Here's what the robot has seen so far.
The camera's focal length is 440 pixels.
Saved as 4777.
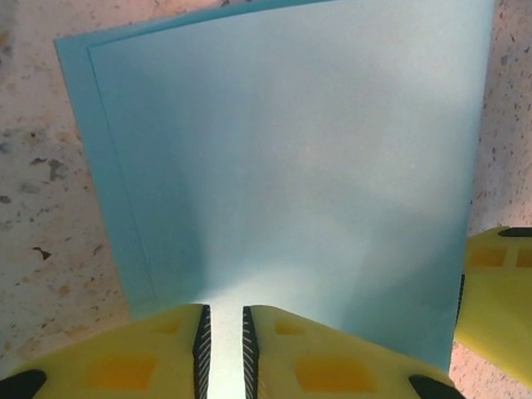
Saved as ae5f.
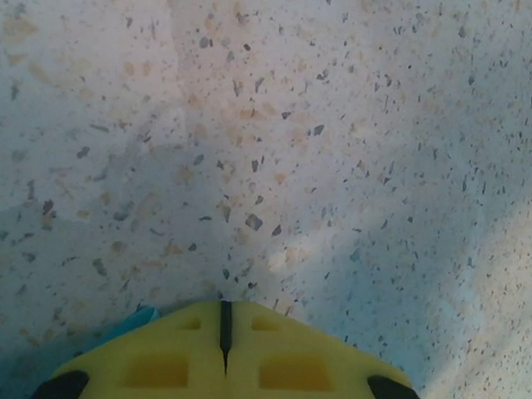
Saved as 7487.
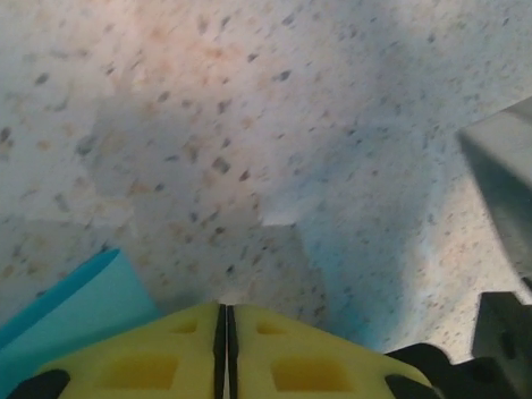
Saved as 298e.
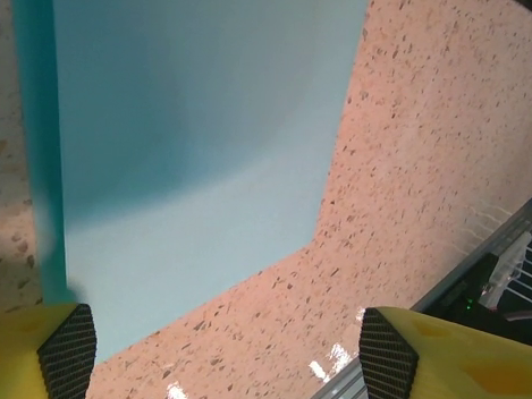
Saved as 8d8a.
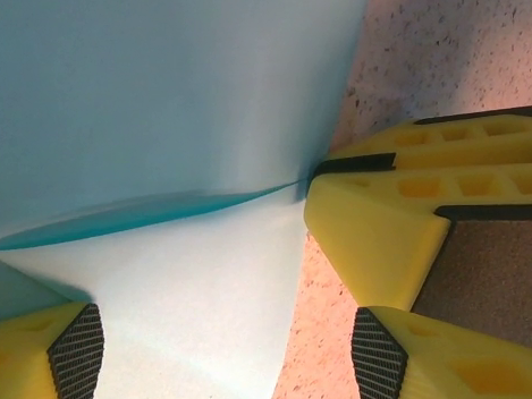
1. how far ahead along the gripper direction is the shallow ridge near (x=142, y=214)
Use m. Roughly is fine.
0.01 meters
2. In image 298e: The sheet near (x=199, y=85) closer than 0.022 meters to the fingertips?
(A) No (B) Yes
A
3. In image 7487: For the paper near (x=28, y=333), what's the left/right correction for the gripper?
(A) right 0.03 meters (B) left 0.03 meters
B
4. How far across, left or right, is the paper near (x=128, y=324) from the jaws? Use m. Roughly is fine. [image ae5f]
left 0.02 meters
